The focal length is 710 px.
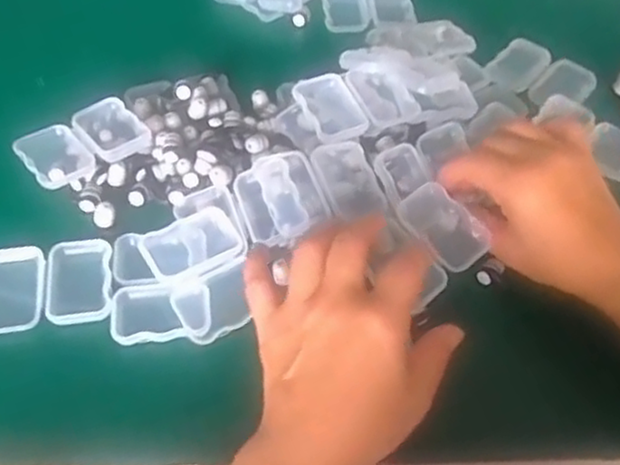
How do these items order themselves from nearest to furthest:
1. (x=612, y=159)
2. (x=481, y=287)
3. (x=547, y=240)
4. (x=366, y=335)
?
1. (x=366, y=335)
2. (x=547, y=240)
3. (x=481, y=287)
4. (x=612, y=159)

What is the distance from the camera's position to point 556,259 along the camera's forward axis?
1.284 feet

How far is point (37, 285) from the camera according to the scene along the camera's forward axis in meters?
0.426

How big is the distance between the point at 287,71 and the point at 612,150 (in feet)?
0.869

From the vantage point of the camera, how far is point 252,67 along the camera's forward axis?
61.3 cm

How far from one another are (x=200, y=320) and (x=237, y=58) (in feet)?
0.935

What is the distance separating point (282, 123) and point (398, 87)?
0.087 m

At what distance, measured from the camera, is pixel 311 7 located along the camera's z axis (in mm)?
604

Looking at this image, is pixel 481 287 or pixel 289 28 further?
pixel 289 28

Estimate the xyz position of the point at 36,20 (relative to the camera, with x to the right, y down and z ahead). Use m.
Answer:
(-0.238, -0.185, 0.624)

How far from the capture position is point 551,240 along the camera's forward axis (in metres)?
0.391

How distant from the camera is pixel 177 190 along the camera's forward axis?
1.544 feet

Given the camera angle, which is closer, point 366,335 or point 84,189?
point 366,335

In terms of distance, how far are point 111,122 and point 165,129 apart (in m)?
0.038

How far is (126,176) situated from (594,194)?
0.292 meters

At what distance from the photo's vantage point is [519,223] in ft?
1.320

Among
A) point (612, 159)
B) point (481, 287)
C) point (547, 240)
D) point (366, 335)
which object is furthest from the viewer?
point (612, 159)

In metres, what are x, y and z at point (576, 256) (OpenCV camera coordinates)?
(0.144, 0.013, 0.385)

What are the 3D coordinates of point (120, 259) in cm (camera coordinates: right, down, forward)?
(-11.5, 1.6, 43.6)

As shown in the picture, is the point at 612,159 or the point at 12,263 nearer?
the point at 12,263

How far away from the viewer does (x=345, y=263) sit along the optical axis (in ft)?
1.192

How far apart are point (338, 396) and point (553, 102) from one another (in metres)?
0.325

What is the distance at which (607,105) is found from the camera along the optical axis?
1.813ft
